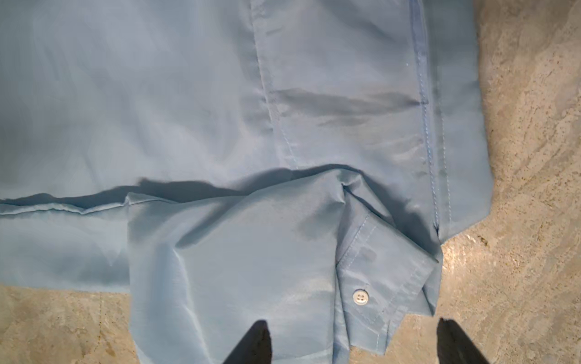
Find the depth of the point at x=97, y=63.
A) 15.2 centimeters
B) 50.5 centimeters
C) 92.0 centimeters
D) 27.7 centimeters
D
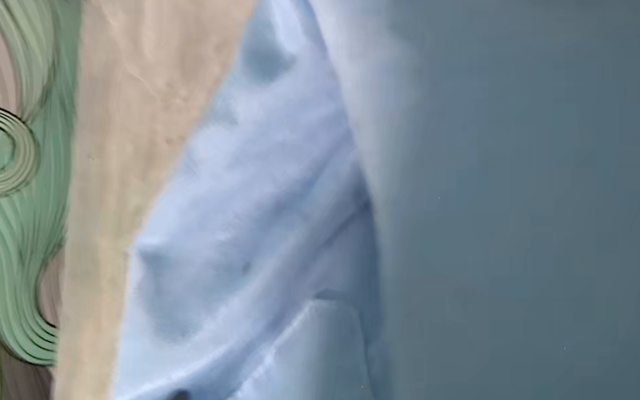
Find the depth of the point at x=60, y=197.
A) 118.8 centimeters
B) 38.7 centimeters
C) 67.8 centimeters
C
